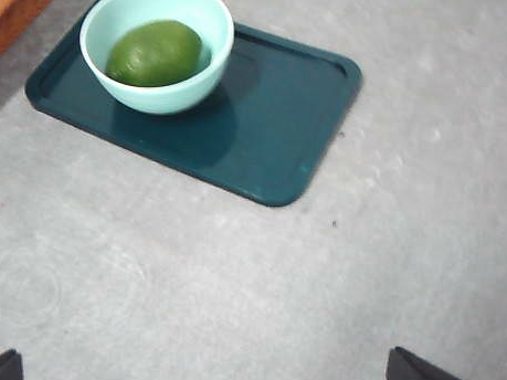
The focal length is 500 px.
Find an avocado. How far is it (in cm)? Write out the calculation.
Location: (156, 52)
Edges: (109, 53), (200, 53)
Size in pixels = 200 - 109 = 91 px
Physical size ≈ 7.1 cm
Distance from the camera = focal length · physical size / size in pixels = 500 · 7.1 / 91 = 39.0 cm
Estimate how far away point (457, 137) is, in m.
0.406
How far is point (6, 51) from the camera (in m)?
0.473
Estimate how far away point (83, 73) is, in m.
0.454
